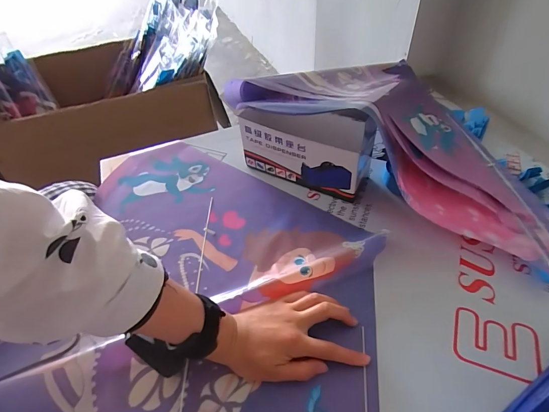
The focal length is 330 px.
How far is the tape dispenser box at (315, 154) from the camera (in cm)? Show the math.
Edge pixels: (236, 115), (370, 157)
Physical span: about 23.4 cm
Span in the image = sqrt((370 - 236)^2 + (157 - 115)^2) = 140 px
Distance from the camera = focal length * physical span / span in the image = 330 * 23.4 / 140 = 55.2 cm
